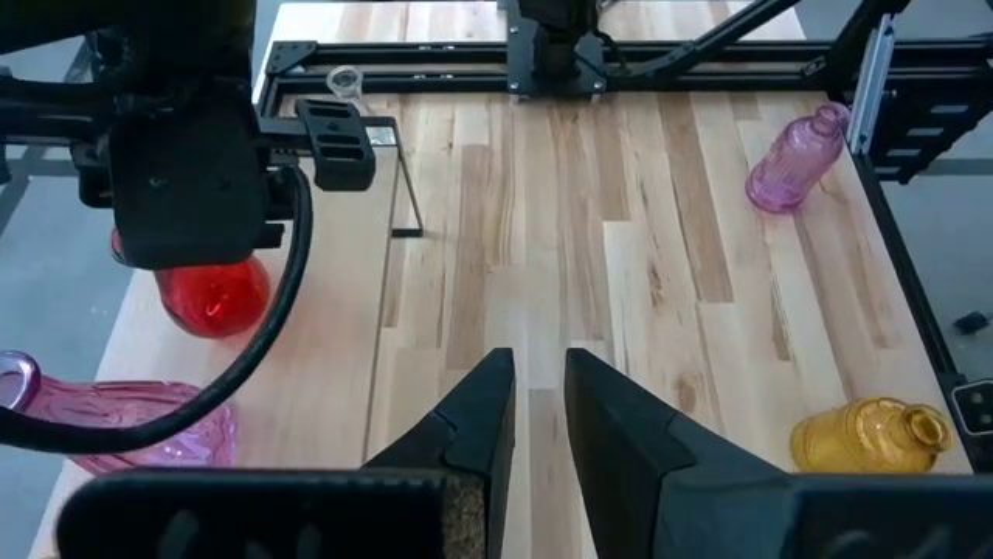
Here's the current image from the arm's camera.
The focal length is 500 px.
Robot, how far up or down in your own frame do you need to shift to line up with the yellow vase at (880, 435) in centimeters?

Down 17.8 centimetres

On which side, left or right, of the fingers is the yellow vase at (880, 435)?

Right

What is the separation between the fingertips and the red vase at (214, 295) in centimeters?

~29.9 centimetres

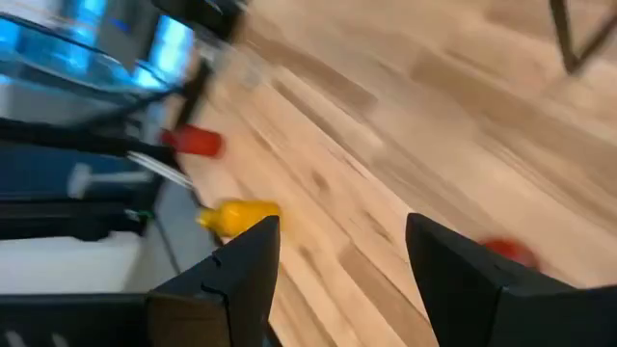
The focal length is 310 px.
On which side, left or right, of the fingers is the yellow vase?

Left

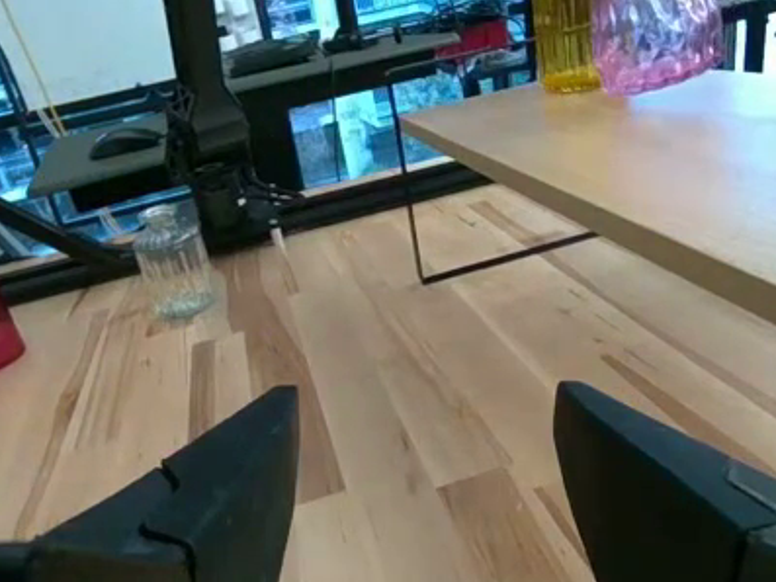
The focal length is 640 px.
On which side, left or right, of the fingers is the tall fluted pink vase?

Right

